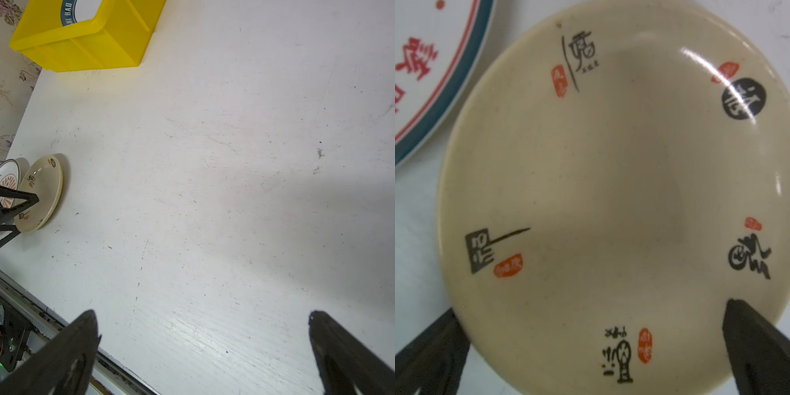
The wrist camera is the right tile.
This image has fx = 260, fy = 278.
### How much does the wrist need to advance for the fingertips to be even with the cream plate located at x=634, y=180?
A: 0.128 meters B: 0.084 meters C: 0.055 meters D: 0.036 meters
D

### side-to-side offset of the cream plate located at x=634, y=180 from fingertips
Right 0.016 meters

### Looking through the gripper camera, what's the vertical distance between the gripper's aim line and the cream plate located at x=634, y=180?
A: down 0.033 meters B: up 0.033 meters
B

